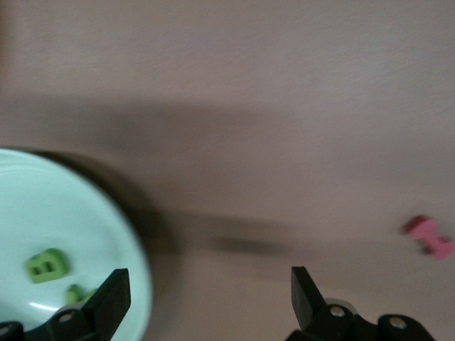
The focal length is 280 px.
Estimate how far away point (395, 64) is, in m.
0.173
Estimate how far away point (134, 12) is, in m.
0.177
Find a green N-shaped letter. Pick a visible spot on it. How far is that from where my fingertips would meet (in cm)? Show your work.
Where the fingertips would meet: at (210, 271), depth ~ 16.4 cm
Green N-shaped letter: at (47, 266), depth ~ 21.6 cm
Forward = object depth - fingertip depth = 21.6 - 16.4 = 5.2 cm
Right of the fingertips ~ -13.2 cm
Down from the fingertips ~ 1.5 cm
Total distance = sqrt(forward**2 + right**2 + down**2) = sqrt(5.2**2 + (-13.2)**2 + 1.5**2) = 14.3 cm
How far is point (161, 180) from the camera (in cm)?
20.4
